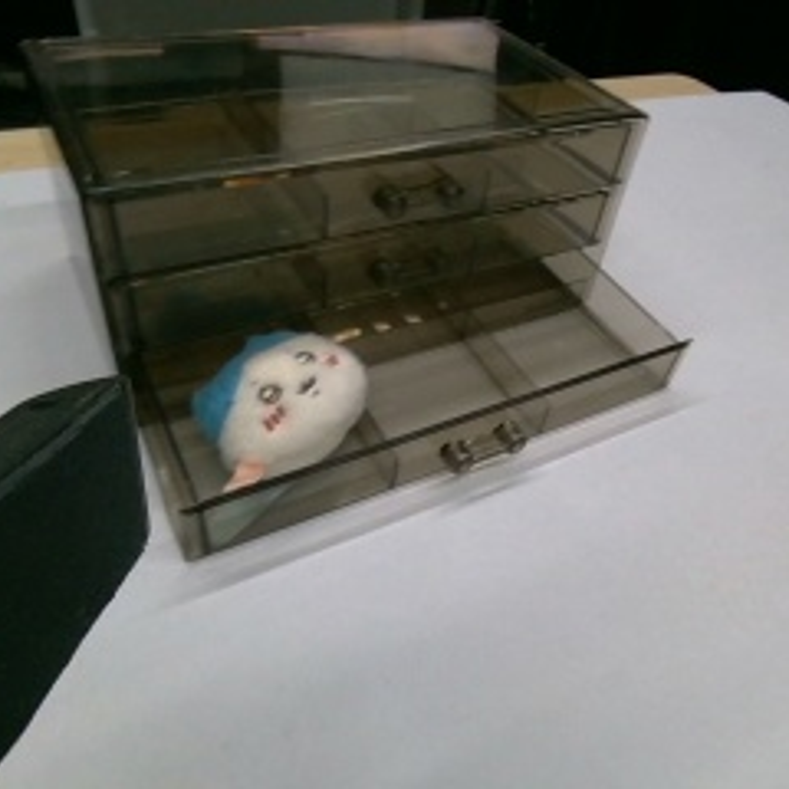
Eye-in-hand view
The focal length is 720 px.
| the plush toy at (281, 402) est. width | 6.1 centimetres |
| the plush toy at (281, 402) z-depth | 25.0 centimetres |
